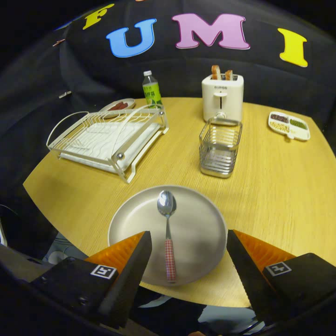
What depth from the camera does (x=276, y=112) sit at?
0.420 meters

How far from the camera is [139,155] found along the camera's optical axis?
374 millimetres

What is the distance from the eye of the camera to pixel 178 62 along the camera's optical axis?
22.78 inches

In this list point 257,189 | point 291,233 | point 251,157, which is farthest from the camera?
point 251,157

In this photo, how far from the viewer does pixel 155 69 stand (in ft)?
2.119

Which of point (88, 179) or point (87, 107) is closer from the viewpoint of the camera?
point (88, 179)

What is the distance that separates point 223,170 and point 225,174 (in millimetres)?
12

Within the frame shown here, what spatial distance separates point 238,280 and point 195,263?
78 millimetres

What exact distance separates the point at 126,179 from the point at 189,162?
0.500 ft

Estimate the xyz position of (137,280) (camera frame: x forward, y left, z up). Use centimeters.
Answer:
(8.1, 2.7, -9.3)

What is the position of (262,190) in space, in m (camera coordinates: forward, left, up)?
(0.254, -0.183, -0.050)

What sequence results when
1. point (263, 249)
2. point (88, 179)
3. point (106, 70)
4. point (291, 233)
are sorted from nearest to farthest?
point (263, 249) < point (291, 233) < point (88, 179) < point (106, 70)

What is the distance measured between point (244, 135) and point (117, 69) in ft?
2.770

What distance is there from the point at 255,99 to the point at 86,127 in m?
0.827

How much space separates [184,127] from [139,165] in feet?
0.665

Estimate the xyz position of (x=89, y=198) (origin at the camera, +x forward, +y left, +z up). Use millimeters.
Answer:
(342, 199, -84)

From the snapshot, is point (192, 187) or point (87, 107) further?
point (87, 107)

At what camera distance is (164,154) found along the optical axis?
0.392 m

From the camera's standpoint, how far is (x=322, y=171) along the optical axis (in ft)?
0.770

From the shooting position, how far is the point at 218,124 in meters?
0.436

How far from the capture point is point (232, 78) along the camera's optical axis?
38.2cm

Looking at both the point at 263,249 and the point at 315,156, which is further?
the point at 315,156

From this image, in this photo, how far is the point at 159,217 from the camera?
0.266 m
